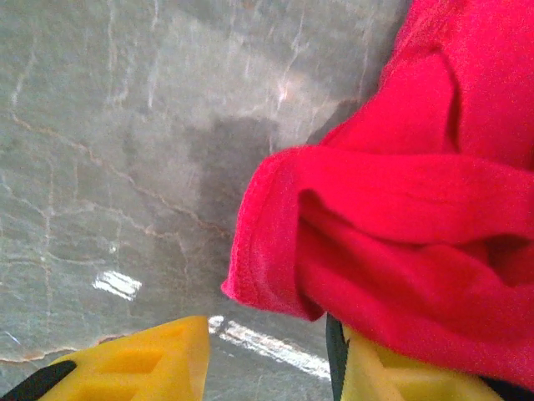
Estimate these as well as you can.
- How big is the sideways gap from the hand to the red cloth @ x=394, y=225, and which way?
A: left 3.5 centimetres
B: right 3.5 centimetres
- B
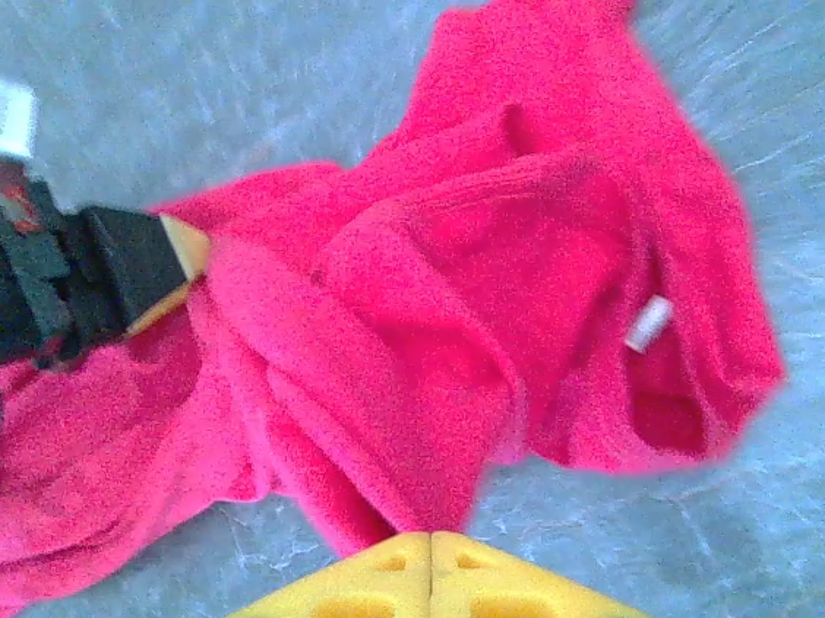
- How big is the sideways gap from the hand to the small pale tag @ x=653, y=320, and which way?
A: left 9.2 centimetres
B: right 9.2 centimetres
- B
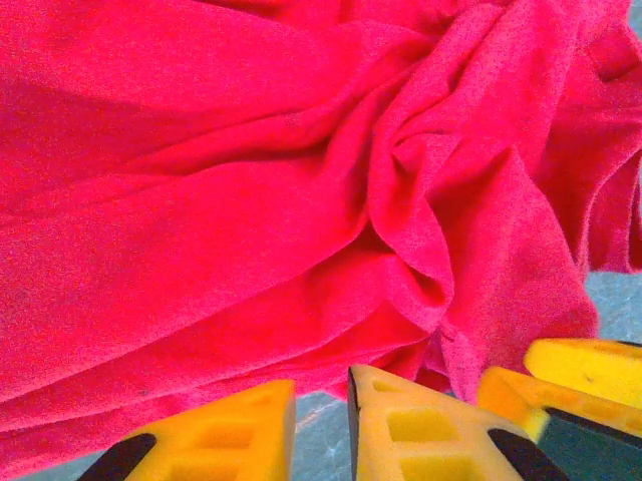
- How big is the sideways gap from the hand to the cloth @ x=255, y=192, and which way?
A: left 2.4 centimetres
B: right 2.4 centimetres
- A
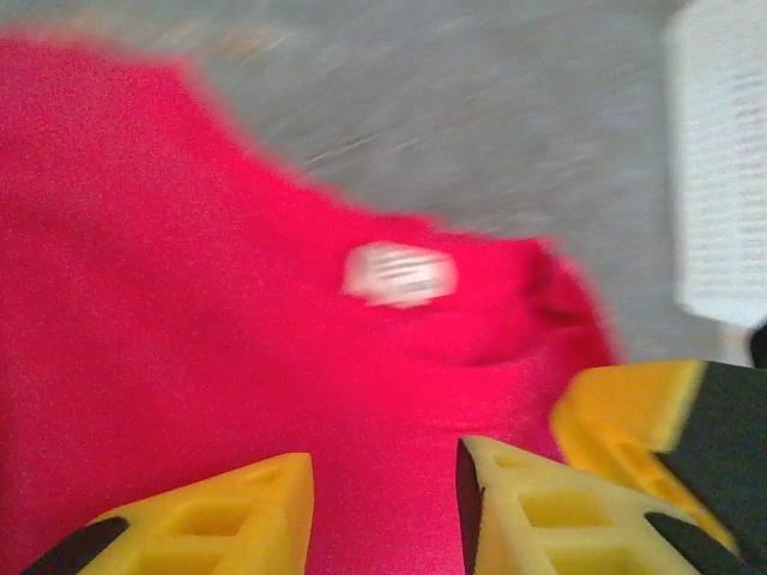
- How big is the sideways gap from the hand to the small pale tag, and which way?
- Right 0.2 centimetres.
